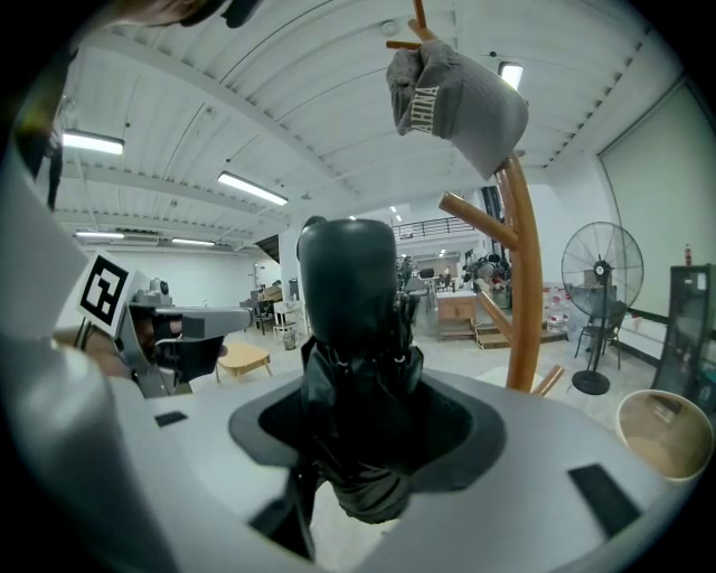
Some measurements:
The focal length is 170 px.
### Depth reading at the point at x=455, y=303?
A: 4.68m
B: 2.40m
B: 2.40m

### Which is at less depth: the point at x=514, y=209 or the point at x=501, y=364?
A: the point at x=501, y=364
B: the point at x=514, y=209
B: the point at x=514, y=209

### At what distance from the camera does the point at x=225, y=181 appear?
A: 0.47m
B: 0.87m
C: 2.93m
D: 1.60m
D: 1.60m

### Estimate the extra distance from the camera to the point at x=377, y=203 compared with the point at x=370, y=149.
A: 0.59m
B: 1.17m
B: 1.17m

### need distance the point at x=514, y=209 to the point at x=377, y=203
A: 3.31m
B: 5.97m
A: 3.31m

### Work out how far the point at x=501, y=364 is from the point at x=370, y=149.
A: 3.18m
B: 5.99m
A: 3.18m

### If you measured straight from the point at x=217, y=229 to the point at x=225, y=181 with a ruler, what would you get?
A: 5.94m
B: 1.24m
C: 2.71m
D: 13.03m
C: 2.71m

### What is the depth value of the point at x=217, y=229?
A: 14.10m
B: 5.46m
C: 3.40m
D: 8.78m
C: 3.40m

